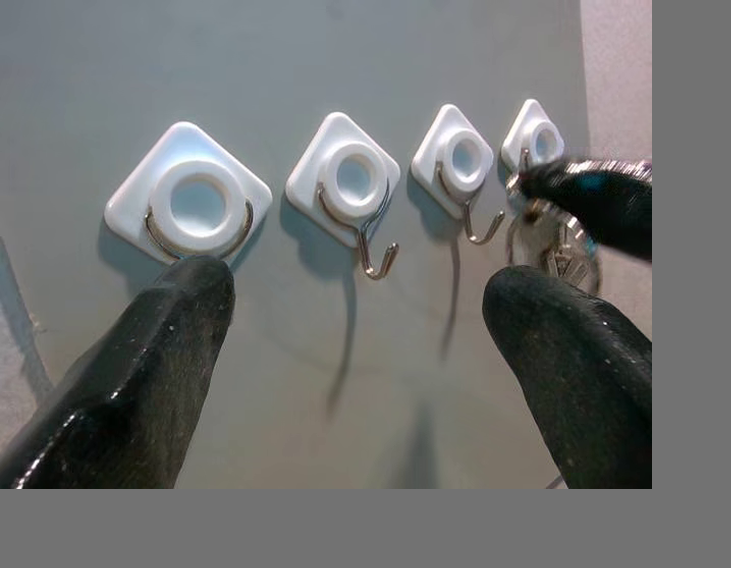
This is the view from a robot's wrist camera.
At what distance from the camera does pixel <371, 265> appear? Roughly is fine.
17 cm

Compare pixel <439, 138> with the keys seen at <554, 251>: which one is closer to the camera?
pixel <439, 138>

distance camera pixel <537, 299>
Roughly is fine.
8 cm

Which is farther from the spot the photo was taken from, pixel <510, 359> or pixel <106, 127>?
pixel <106, 127>

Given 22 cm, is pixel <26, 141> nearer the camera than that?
yes

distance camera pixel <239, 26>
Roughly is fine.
14 cm

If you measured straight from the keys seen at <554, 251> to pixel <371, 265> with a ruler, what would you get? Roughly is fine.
12 cm

